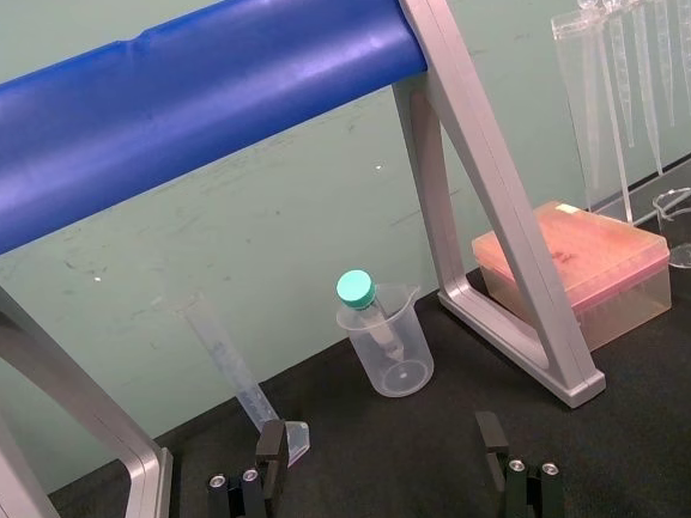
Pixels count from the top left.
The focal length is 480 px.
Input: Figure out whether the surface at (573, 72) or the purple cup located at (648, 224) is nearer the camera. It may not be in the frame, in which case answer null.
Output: null
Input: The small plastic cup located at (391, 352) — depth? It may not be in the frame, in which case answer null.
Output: Maybe 328 mm.
